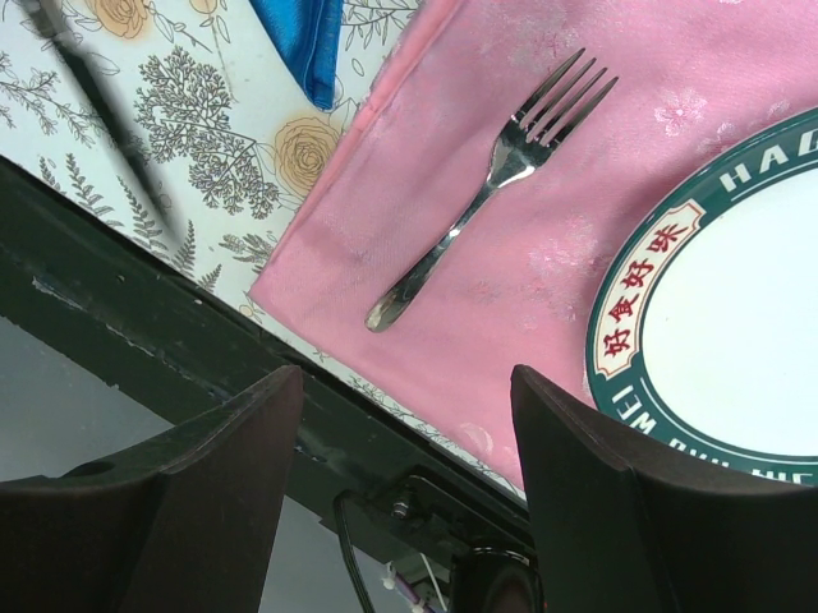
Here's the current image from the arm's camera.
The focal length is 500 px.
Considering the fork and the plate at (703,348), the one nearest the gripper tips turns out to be the fork.
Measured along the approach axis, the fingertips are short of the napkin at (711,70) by 3.9 in.
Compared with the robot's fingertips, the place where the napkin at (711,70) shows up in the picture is higher.
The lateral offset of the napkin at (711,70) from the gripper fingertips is 4.3 in to the right.
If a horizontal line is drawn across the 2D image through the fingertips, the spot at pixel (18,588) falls below it.
